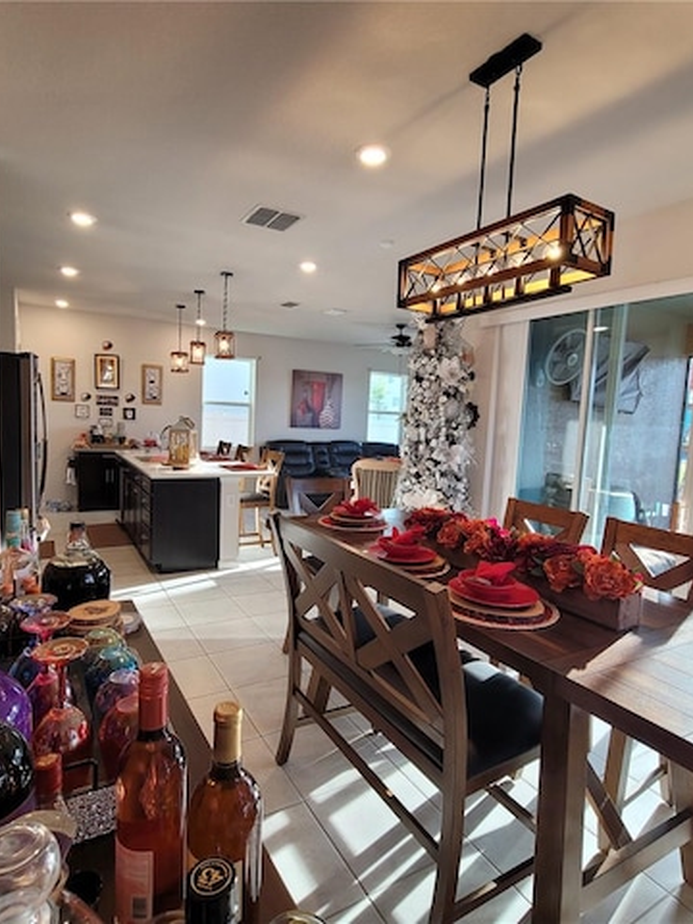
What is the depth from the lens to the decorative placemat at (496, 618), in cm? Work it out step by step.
Opposite edges: (452, 611), (560, 616)
True size across the view ≈ 31.1 cm
Size in pixels = √((560 - 452)² + (616 - 611)²) = 108 px
Focal length ≈ 520 px
Distance from the camera = focal length × true size / size in pixels = 520 × 31.1 / 108 = 149.7 cm
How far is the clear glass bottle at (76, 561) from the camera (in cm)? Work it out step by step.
Opposite edges: (71, 523), (71, 608)
True size across the view ≈ 23.1 cm
Size in pixels = 608 - 523 = 85 px
Distance from the camera = focal length × true size / size in pixels = 520 × 23.1 / 85 = 141.3 cm
